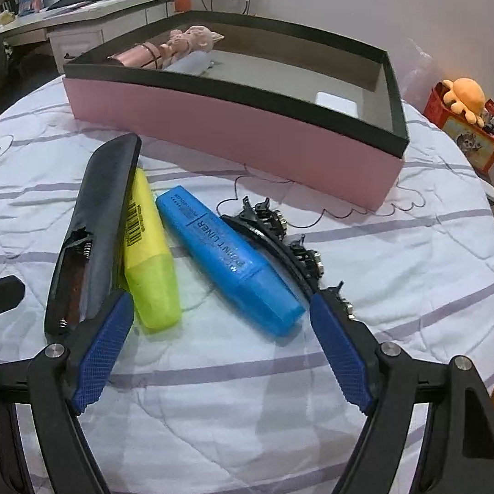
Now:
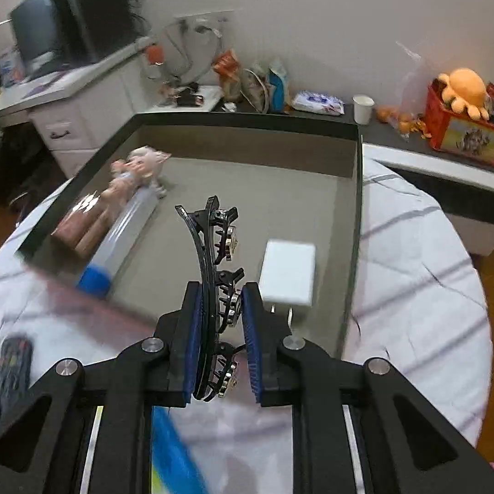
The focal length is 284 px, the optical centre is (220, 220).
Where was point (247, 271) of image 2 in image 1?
hidden
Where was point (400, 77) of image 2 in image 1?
[407, 72]
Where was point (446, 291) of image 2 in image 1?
[457, 177]
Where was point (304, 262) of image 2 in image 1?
[350, 108]
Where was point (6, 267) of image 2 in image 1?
[24, 110]
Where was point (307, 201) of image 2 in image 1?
[339, 93]
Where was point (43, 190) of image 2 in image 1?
hidden
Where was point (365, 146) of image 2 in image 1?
hidden
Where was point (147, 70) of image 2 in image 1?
hidden
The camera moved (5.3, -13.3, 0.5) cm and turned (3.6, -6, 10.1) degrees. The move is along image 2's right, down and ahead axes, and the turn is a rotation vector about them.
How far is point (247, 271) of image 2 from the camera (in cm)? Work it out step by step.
Same point in image 1: hidden, so can't triangulate
Estimated depth: about 23.1 cm
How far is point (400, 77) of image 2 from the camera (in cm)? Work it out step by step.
Same point in image 1: (407, 72)
Lens distortion: too large to triangulate
Estimated depth: about 76.1 cm
